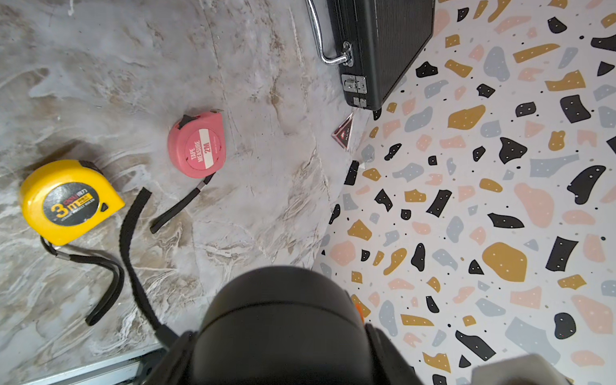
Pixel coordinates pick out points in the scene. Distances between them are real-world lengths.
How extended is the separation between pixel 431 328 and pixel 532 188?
0.288 m

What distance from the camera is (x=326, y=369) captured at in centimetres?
6.3

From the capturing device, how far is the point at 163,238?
289 millimetres

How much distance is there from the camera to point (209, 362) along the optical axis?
65 millimetres

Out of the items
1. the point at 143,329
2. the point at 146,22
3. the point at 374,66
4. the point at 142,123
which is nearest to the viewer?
the point at 146,22

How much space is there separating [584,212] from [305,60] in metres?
0.473

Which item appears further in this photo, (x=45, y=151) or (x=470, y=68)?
(x=470, y=68)

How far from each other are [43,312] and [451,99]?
2.200 feet

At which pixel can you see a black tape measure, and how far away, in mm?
[276,328], 67 mm

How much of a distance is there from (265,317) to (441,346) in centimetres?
57.7

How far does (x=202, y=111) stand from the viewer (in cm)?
27.5

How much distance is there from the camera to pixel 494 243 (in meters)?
0.504

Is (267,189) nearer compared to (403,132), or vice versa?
(267,189)

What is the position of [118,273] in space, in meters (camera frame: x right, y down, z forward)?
(-0.194, 0.078, 0.258)

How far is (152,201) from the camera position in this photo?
264 millimetres

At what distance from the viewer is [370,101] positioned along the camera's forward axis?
0.438 metres

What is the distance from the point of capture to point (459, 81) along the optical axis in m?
0.553

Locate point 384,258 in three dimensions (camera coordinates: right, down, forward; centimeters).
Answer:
(15.9, 13.2, 59.4)
